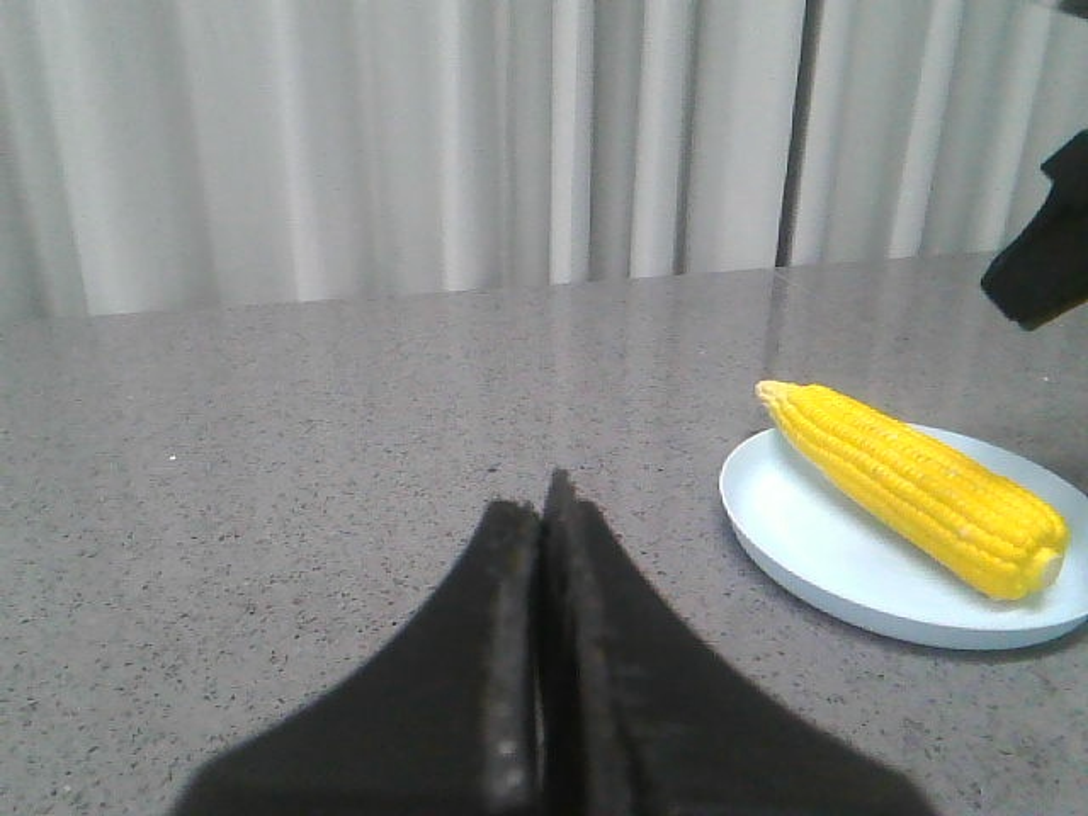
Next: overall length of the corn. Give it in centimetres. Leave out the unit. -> 17.5
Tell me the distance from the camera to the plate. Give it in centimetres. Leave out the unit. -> 42.3
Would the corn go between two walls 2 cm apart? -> no
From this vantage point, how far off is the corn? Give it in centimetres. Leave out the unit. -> 36.5
